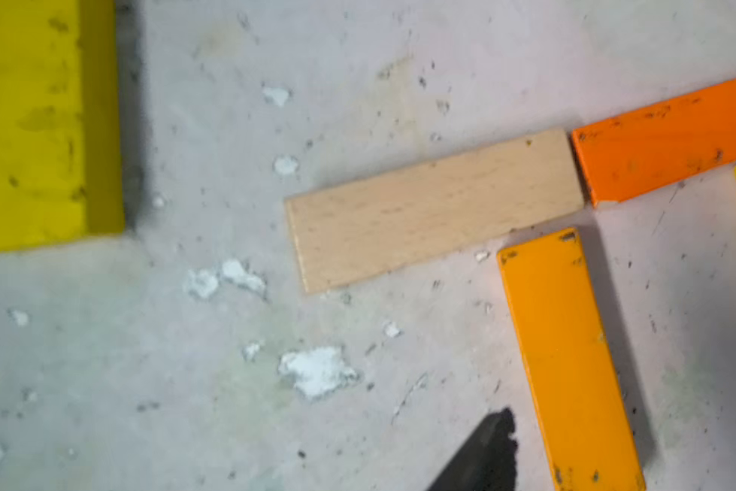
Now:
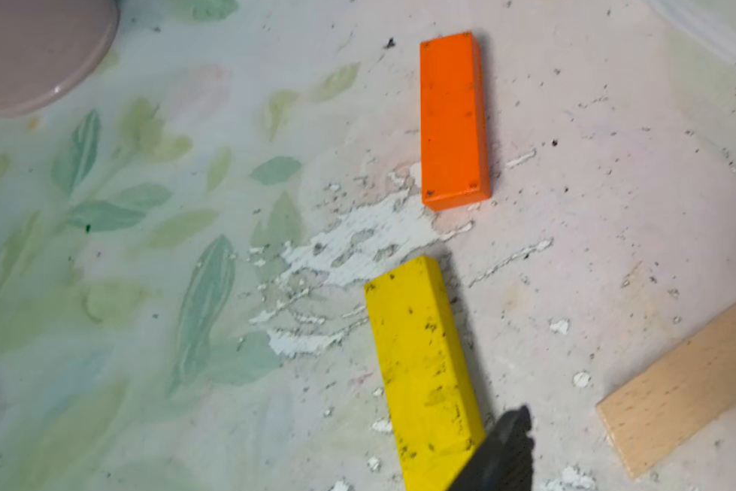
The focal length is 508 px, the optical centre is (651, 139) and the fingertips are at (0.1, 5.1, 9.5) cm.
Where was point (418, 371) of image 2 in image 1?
[19, 78]
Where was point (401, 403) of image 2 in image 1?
out of view
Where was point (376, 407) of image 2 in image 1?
out of view
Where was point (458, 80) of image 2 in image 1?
out of view
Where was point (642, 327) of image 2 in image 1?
[388, 131]
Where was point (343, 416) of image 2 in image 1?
out of view
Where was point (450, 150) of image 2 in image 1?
out of view
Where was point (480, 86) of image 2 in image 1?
out of view
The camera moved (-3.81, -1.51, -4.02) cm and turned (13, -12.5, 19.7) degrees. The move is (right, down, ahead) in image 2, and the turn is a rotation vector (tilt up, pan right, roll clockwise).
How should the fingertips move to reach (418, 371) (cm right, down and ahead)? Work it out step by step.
Same point in image 1: (19, 78)
Lens distortion: small
Without the rotation = (19, 78) rotated by (-13, 12.5, -19.7) degrees = (256, 358)
Parallax in x = 256 - 418 = -162 px
Pixels from centre = 256 - 651 = -395 px
Depth = (focal length * move right - pixels from centre * move ahead) / parallax = (508 * (-3.81) - (-395) * (-4.02)) / (-162) = (-1935.48 - 1587.9) / (-162) = -3523.38 / (-162) = 21.7 cm
Right of the camera: about -10.1 cm
Down from the camera: about 9.3 cm
Offset = (right, down, depth) - fingertips = (-10.1, 9.3, 21.7) - (0.1, 5.1, 9.5) = (-10.2, 4.2, 12.2) cm
Between the fingers? no
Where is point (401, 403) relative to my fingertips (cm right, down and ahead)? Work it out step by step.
Same point in image 1: out of view, so can't triangulate
Depth: about 21.0 cm
Right of the camera: about -10.4 cm
Down from the camera: about 10.2 cm
Offset = (right, down, depth) - fingertips = (-10.4, 10.2, 21.0) - (0.1, 5.1, 9.5) = (-10.5, 5.1, 11.5) cm
Between the fingers? no
